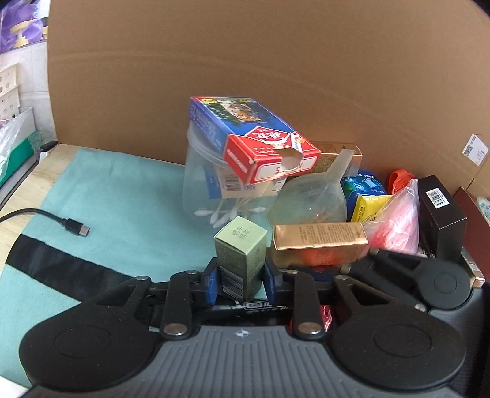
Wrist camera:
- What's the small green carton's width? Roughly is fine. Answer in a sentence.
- My estimate is 0.03 m.
